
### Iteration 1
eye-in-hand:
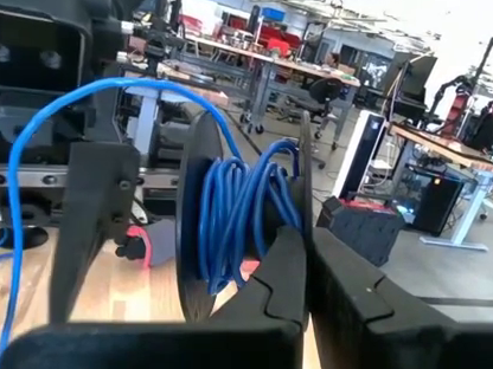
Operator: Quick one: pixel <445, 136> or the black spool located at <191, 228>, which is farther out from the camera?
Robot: pixel <445, 136>
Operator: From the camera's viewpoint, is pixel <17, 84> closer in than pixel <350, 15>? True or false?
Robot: true
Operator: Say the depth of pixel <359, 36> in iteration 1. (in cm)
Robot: about 503 centimeters
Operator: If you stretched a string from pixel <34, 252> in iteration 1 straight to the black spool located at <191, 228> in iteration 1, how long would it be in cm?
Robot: about 49 centimeters

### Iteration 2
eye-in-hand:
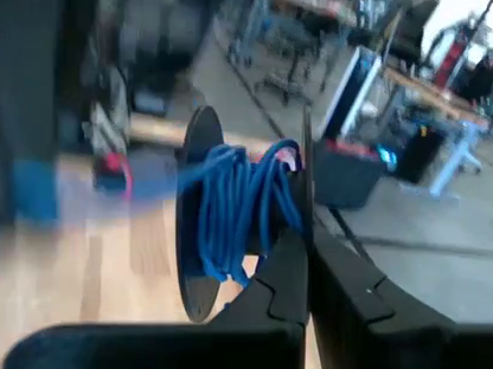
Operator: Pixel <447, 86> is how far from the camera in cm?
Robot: about 333 centimeters
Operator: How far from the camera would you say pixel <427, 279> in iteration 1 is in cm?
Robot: about 242 centimeters
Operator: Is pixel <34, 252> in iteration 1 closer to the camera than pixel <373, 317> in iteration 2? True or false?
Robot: false

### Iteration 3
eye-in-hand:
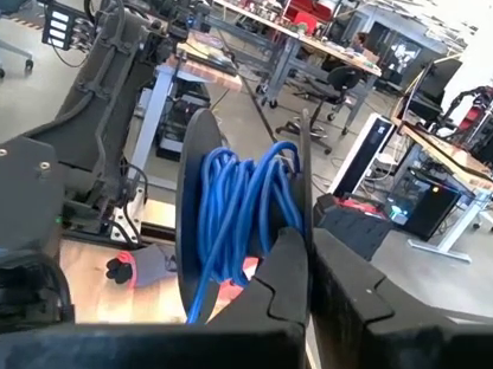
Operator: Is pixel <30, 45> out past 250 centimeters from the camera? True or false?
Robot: true

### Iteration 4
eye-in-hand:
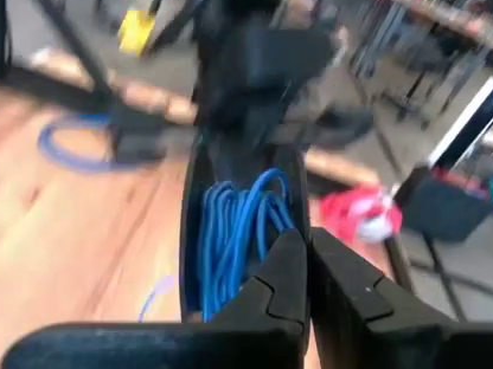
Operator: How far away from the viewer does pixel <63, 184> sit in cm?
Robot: about 53 centimeters
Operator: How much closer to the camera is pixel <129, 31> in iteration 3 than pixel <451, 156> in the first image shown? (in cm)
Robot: 227 centimeters
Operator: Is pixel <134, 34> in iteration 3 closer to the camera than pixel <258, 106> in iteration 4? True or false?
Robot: false
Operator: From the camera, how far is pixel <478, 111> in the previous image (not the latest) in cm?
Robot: about 334 centimeters
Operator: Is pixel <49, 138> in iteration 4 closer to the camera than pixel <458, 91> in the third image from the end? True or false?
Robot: true
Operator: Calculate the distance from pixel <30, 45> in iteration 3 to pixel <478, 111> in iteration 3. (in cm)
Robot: about 414 centimeters
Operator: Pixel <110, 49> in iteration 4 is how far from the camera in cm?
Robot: about 271 centimeters
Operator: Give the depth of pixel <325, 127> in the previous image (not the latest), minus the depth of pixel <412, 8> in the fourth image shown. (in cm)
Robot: 64 centimeters
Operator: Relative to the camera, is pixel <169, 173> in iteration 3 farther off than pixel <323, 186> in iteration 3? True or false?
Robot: false
